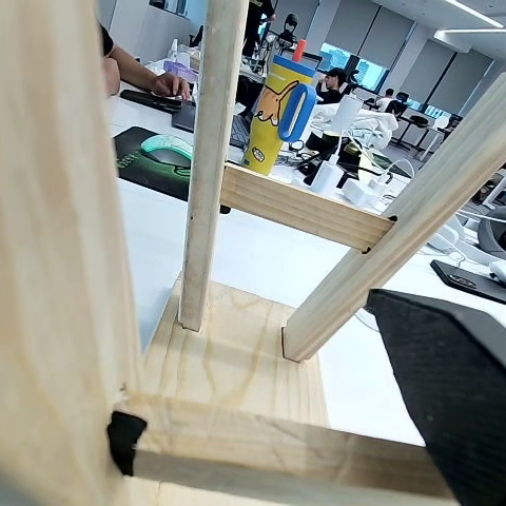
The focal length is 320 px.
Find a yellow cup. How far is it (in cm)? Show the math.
Pixel: (288, 100)
Edge pixels: (256, 110), (305, 126)
Size in the image = sqrt((305 - 256)^2 + (126 - 110)^2) = 52 px
Physical size: about 9.4 cm
Distance = focal length * physical size / size in the image = 320 * 9.4 / 52 = 57.8 cm
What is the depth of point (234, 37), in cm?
13.7
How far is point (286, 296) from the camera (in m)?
0.318
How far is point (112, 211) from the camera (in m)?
0.068
